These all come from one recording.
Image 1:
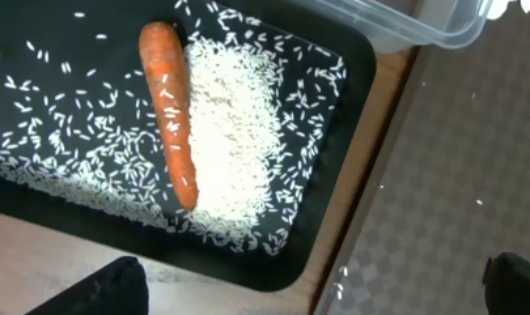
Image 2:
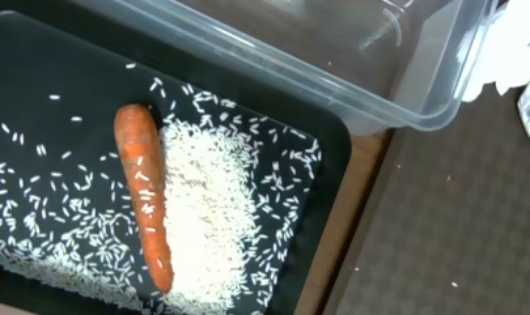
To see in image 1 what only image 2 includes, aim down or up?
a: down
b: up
b
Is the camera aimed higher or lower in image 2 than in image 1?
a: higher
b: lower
a
